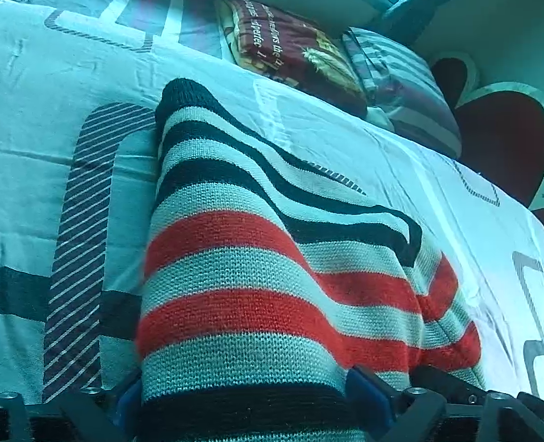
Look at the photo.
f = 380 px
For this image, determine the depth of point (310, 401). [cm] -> 11.0 centimeters
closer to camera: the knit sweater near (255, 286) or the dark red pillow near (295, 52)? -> The knit sweater
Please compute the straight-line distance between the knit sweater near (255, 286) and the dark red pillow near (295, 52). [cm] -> 119.0 centimeters
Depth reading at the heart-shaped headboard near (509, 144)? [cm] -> 144.6 centimeters
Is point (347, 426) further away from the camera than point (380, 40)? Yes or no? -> No
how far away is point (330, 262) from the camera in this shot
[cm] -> 19.4 centimeters
